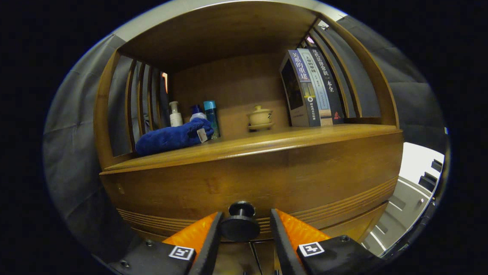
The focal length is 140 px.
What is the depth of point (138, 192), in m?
0.16
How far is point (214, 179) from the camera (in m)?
0.15
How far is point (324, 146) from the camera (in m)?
0.14
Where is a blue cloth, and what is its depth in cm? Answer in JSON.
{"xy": [170, 138], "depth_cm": 26.4}
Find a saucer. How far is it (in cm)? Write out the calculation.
Location: (261, 127)
Edges: (248, 128), (273, 124)
Size in the image = sqrt((273 - 248)^2 + (128 - 124)^2) = 25 px
Real size ≈ 7.7 cm
Depth = focal length * real size / size in the image = 140 * 7.7 / 25 = 43.1 cm
